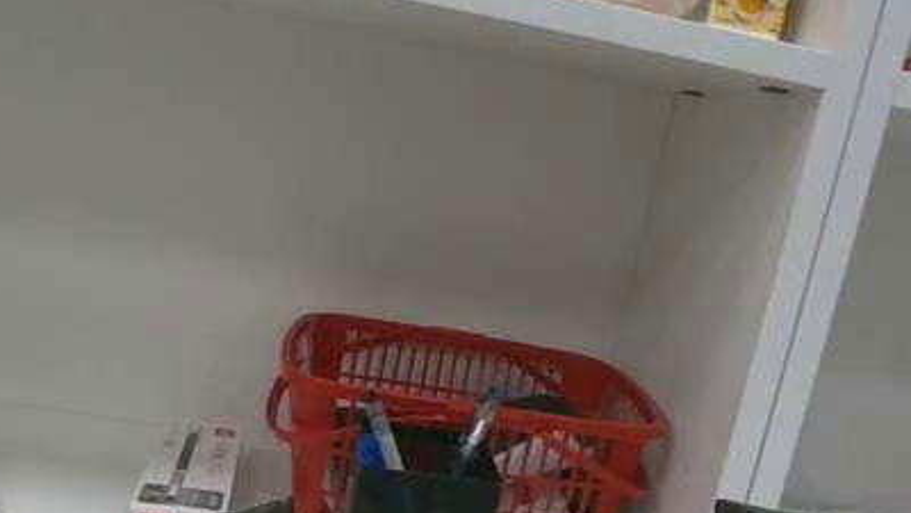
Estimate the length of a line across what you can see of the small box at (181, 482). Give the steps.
Actual size: about 5.4 cm
Endpoints: (140, 482), (233, 482)
Size in pixels = 233 - 140 = 93 px
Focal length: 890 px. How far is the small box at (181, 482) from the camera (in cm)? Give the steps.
Distance = focal length * actual size / size in pixels = 890 * 5.4 / 93 = 51.7 cm
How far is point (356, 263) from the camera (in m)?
0.64
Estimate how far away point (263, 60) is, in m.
0.60
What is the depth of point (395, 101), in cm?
61.1
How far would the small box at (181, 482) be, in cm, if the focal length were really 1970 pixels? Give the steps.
Distance = focal length * actual size / size in pixels = 1970 * 5.4 / 93 = 114.4 cm
